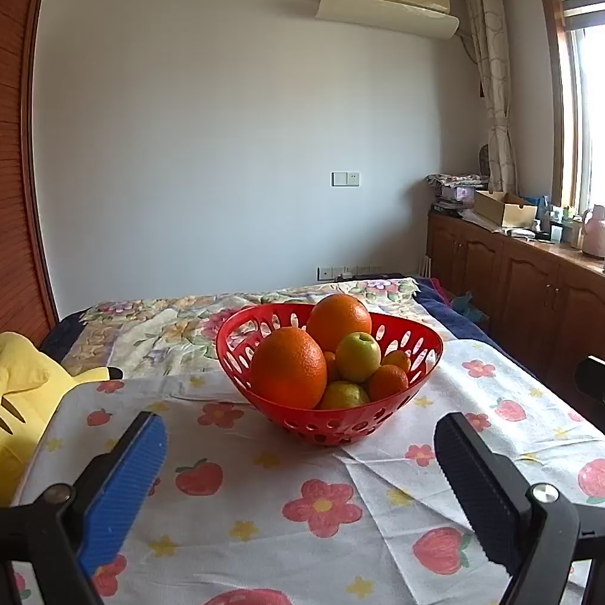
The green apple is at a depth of 37 centimeters.
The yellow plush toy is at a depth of 48 centimeters.
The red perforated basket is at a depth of 32 centimeters.
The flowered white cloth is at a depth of 28 centimeters.
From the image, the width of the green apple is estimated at 5 centimeters.
